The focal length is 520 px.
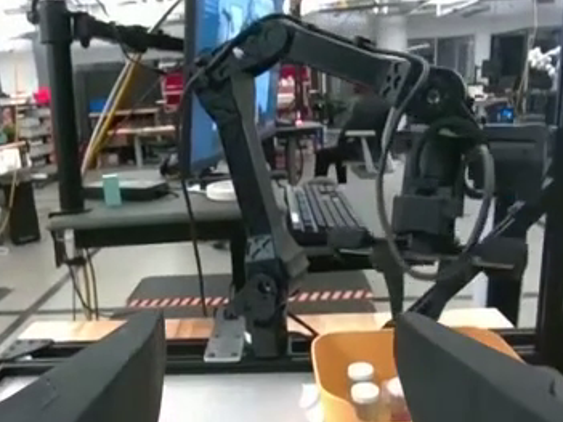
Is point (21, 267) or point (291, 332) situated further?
point (21, 267)

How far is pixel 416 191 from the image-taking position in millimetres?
535

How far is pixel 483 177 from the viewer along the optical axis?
0.535 metres

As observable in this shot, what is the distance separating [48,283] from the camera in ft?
11.030

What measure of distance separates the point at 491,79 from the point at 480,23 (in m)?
0.517

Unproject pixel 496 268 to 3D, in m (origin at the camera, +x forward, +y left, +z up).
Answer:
(0.533, -0.212, -0.058)

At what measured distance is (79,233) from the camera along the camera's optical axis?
0.980m

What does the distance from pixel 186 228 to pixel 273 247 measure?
374 millimetres

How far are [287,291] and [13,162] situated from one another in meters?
4.111

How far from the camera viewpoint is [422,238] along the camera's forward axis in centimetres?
52.4

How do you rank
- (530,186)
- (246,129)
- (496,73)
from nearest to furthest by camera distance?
(530,186)
(246,129)
(496,73)

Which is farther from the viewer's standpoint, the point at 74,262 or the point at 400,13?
the point at 400,13

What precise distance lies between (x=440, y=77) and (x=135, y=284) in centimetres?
289.0

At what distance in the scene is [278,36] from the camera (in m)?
0.570

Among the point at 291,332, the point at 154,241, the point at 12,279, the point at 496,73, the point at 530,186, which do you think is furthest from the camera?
the point at 496,73

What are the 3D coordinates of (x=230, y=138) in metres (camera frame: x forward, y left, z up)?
(0.621, 0.062, 0.085)

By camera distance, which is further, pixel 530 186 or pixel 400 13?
pixel 400 13

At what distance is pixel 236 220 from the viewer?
96.6 centimetres

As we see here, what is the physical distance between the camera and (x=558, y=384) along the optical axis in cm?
7.5

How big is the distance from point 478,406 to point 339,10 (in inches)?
202.84

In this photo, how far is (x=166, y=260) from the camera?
3567 mm

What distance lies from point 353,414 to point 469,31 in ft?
16.432

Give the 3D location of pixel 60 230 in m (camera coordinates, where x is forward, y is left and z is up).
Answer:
(0.967, 0.427, -0.037)
